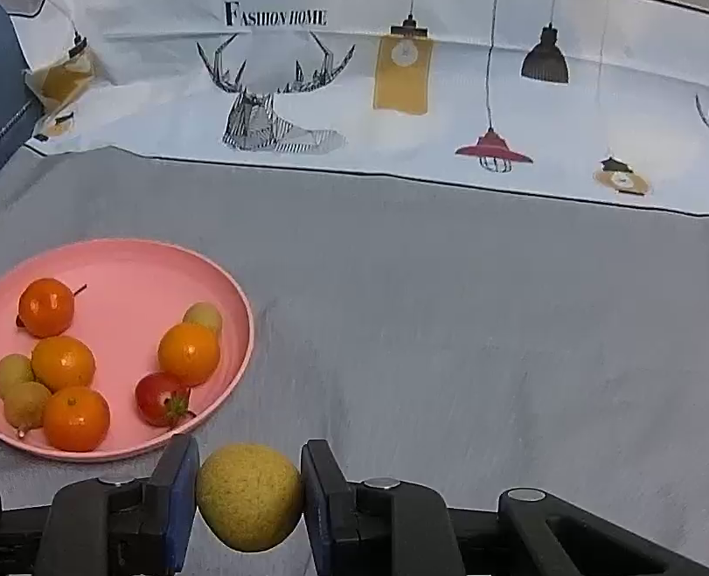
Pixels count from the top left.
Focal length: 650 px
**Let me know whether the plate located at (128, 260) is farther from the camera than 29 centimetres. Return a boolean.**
True

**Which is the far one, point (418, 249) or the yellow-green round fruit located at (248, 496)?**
Point (418, 249)

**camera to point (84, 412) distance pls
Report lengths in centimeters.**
Approx. 34.0 centimetres

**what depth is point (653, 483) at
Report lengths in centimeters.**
Approx. 36.8 centimetres

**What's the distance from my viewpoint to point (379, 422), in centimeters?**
Approx. 39.1 centimetres

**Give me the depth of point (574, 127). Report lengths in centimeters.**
Approx. 70.0 centimetres

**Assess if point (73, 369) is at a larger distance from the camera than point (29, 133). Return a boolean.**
False

